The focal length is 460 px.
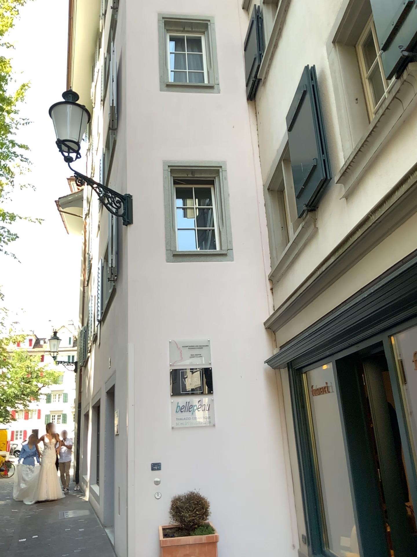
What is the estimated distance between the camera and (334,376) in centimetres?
410

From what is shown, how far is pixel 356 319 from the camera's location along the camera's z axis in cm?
307

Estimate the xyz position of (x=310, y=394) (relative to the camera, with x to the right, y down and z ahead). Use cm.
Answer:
(102, 118, 467)

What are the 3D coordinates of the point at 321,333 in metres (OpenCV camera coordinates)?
(0.86, 0.43, 3.54)

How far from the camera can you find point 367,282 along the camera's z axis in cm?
291

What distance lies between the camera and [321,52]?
4.02 m

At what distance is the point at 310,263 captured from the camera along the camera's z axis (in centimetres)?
423

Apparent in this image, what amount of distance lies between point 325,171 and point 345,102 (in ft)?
1.84

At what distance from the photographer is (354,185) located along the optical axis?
11.0ft

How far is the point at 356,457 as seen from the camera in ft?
12.5

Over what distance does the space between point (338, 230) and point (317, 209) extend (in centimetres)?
56

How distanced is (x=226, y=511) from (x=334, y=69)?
13.9 feet

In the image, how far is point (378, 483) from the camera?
148 inches

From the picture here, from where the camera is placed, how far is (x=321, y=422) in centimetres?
459

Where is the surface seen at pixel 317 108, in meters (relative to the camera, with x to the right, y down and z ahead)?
(0.94, -1.46, 4.02)
